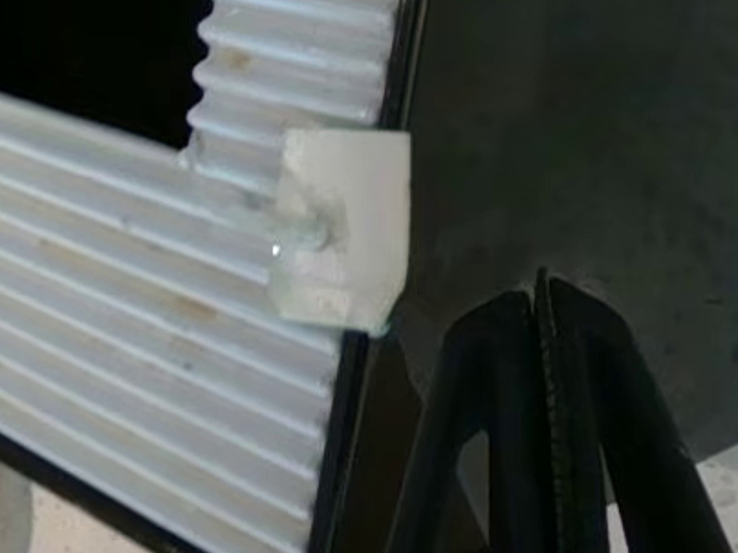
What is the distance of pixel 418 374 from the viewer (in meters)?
0.138

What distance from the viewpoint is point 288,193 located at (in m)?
0.133

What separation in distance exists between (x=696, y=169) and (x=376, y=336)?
7.6 centimetres

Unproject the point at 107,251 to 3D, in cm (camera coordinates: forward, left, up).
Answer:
(15.6, 3.3, 0.3)

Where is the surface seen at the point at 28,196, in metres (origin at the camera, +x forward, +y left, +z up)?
(0.165, 0.046, 0.010)

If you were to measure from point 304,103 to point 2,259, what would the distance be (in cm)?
6.1

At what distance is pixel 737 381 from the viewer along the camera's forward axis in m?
0.225

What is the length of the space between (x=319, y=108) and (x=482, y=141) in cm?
1.9

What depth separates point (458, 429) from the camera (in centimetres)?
10.8

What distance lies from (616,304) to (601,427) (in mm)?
70

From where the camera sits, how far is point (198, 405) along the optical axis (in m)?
0.146

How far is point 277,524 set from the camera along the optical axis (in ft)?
0.455

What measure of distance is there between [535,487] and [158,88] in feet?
0.263

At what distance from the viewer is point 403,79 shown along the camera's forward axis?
125mm

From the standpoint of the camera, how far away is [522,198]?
5.75 inches

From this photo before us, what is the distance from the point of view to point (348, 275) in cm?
12.7

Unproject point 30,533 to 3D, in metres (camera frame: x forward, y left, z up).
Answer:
(0.435, 0.122, -0.094)

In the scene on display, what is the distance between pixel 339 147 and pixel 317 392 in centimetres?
2.7
